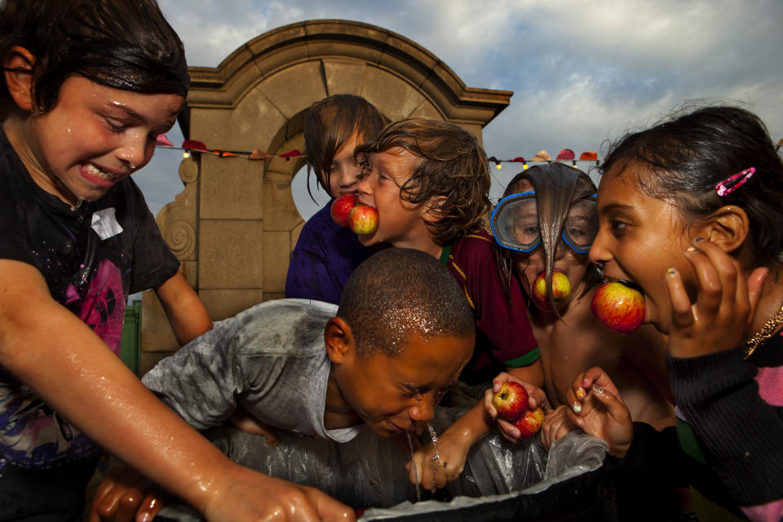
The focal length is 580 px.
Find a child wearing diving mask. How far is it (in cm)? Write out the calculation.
Position in the image: (566, 317)
Opposite edges: (519, 173), (634, 418)
Size in the image = √((634 - 519)² + (418 - 173)²) = 271 px
True size ≈ 49.5 cm
Distance = focal length × true size / size in the image = 580 × 49.5 / 271 = 105.9 cm
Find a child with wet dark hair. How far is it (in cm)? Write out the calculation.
Position in the image: (451, 232)
Opposite edges: (415, 117), (490, 427)
Size in the image = √((490 - 415)² + (427 - 117)²) = 319 px
True size ≈ 59.6 cm
Distance = focal length × true size / size in the image = 580 × 59.6 / 319 = 108.4 cm
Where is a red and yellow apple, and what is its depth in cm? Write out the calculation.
Position in the image: (618, 307)
Opposite edges: (597, 289), (641, 324)
Size in the image = √((641 - 597)² + (324 - 289)²) = 56 px
True size ≈ 7.8 cm
Distance = focal length × true size / size in the image = 580 × 7.8 / 56 = 80.8 cm
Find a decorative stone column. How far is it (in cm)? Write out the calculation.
Position in the image: (272, 117)
Opposite edges: (141, 369), (392, 33)
Size in the image = √((392 - 141)² + (369 - 33)²) = 419 px
True size ≈ 188.2 cm
Distance = focal length × true size / size in the image = 580 × 188.2 / 419 = 260.5 cm
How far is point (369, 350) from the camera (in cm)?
75.0
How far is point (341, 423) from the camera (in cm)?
86.9
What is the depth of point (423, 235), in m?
1.111
